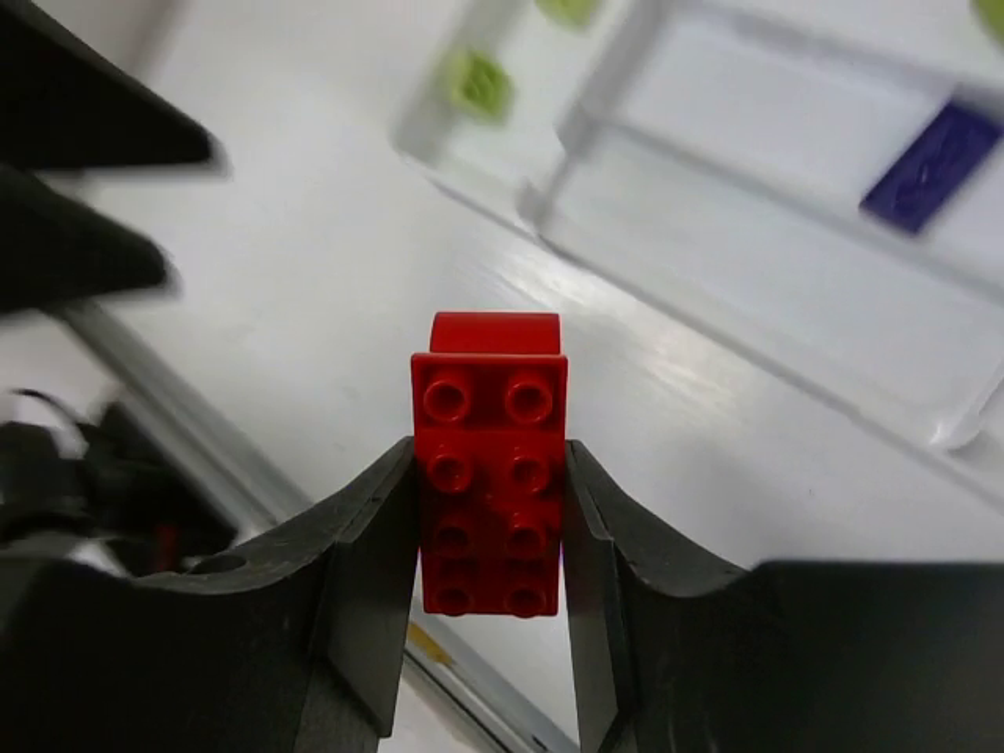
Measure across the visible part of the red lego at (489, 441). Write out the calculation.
Actual span ≈ 7.0 cm
Edge pixels: (489, 314), (489, 612)
Apparent span = 612 - 314 = 298 px
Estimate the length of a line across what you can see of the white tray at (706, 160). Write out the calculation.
Actual span ≈ 17.4 cm
Edge pixels: (671, 312), (824, 38)
Apparent span = √((824 - 671)² + (312 - 38)²) = 314 px
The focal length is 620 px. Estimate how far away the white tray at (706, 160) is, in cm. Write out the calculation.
Distance from the camera = focal length · actual span / apparent span = 620 · 17.4 / 314 = 34.4 cm
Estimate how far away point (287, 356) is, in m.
0.48
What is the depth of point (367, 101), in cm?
47.5
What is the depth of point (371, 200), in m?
0.46
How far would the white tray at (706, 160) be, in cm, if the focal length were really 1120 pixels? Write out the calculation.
Distance from the camera = focal length · actual span / apparent span = 1120 · 17.4 / 314 = 62.1 cm
